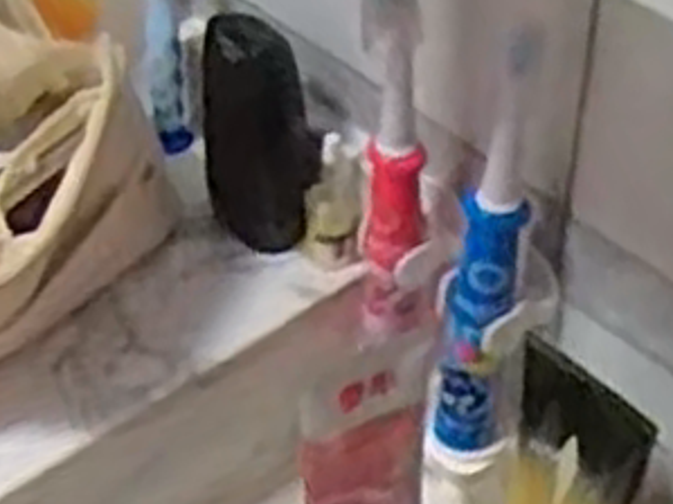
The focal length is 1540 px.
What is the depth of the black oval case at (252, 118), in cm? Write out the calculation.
Opposite edges: (260, 17), (260, 255)
Real span ≈ 10.3 cm
Span in the image = 255 - 17 = 238 px
Distance = focal length * real span / span in the image = 1540 * 10.3 / 238 = 66.6 cm
